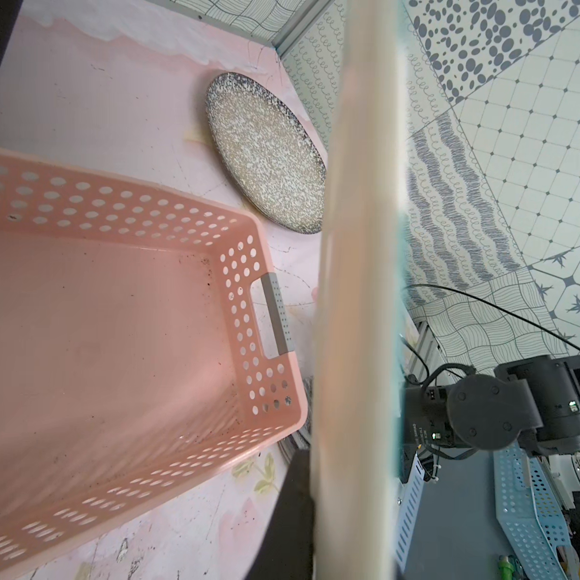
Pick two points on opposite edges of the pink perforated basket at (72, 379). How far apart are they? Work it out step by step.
Physical size ≈ 21.5 cm
Opposite edges: (85, 170), (85, 541)
Apparent size = 541 - 170 = 371 px
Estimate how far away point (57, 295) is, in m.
0.261
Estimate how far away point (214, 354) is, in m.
0.348
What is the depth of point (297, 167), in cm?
60.6
